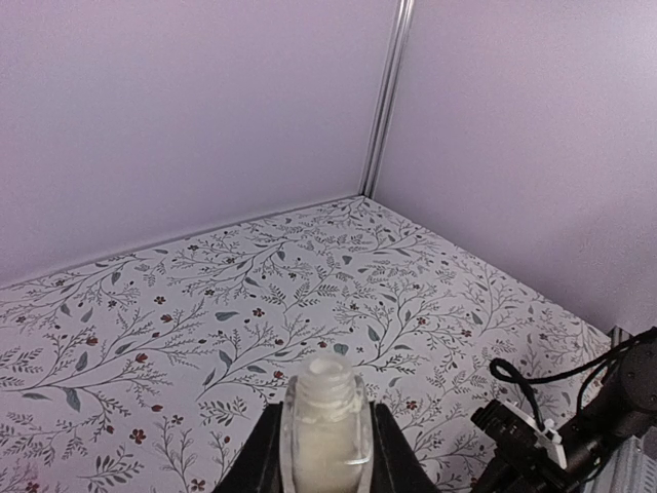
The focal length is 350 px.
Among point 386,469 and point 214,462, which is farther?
point 214,462

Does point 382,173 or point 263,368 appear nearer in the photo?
point 263,368

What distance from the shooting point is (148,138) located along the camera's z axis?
0.495 meters

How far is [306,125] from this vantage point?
721 mm

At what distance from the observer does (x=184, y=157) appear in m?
0.558

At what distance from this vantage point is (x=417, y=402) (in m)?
0.377

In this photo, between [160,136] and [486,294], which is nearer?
[160,136]

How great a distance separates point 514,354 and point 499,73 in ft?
1.873

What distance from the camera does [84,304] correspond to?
40.6 cm

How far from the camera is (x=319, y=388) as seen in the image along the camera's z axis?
0.076 m

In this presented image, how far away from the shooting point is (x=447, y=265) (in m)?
0.674

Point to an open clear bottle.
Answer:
(326, 385)

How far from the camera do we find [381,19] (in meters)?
0.715

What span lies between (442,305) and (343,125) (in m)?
0.479

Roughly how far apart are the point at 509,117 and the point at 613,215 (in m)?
0.302

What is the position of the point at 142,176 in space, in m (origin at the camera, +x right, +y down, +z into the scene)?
(-0.301, -0.108, 0.515)

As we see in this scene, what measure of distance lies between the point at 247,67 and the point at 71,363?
1.762 ft

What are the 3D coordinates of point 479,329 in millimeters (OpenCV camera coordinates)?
(247, 139, 511)
